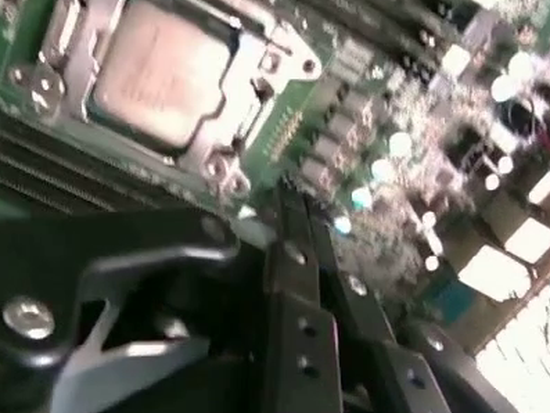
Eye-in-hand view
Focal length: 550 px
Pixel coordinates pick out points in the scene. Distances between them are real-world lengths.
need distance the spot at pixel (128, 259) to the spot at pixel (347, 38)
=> Around 142 mm.
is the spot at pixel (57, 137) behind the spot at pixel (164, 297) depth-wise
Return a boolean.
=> True
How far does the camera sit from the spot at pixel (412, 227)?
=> About 241 mm.
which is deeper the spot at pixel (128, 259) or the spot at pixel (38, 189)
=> The spot at pixel (38, 189) is the farther one.
